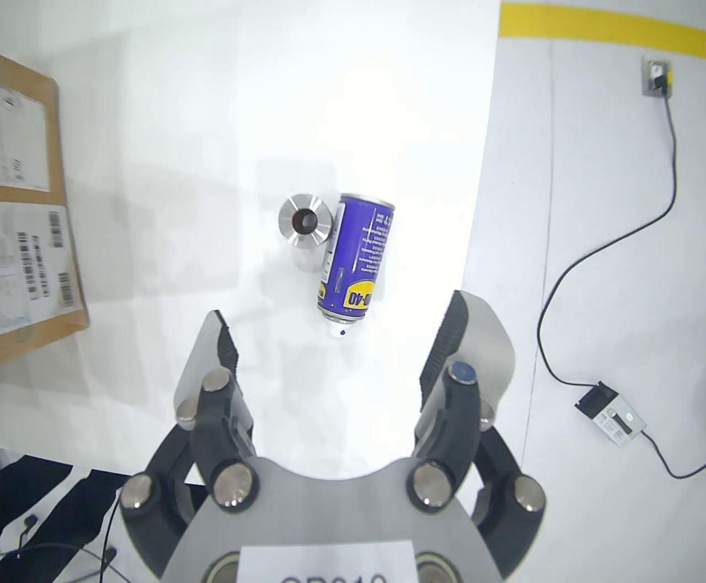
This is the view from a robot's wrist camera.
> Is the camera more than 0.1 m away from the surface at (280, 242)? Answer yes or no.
Yes
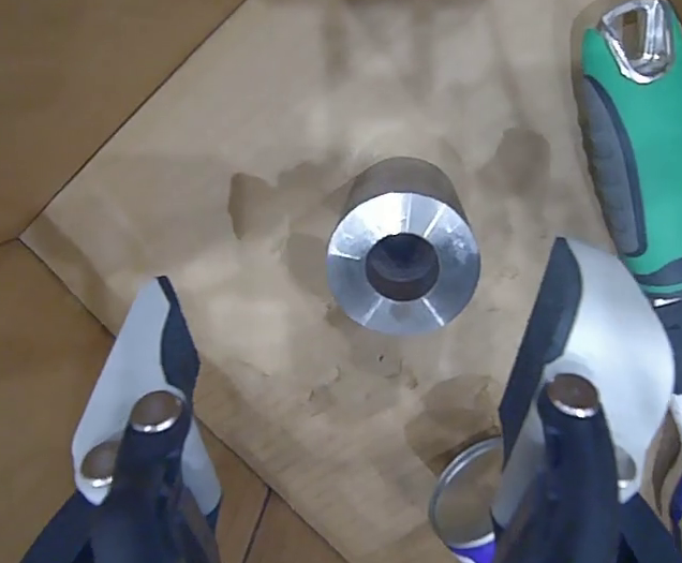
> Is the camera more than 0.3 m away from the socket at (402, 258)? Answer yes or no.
No
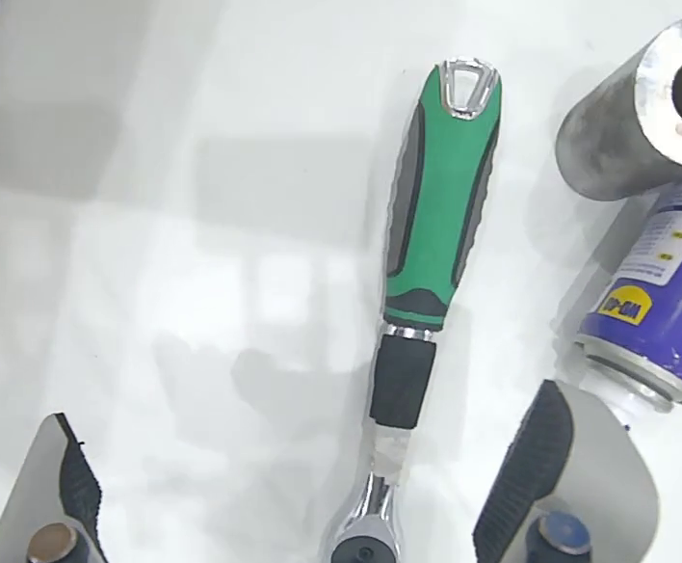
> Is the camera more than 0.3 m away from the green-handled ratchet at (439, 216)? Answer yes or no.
No
